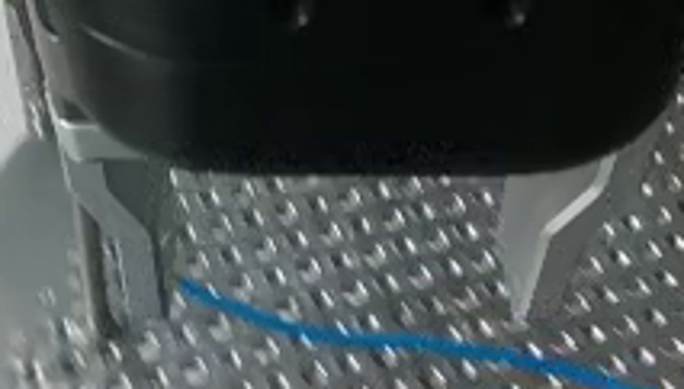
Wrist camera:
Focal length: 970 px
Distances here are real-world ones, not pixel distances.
The segment joining the point at (x=229, y=316) and the point at (x=489, y=188) has a length of 129 mm.
In this photo, of the point at (x=489, y=188) and the point at (x=72, y=303), the one closer to the camera is the point at (x=72, y=303).
Measured from the camera, the point at (x=85, y=329) is 358 mm away.
Measured in 3D, the distance from the point at (x=226, y=281) to the point at (x=396, y=245) is 73 mm.
The distance separating the point at (x=223, y=207) and the point at (x=85, y=329) is roughly 77 mm.
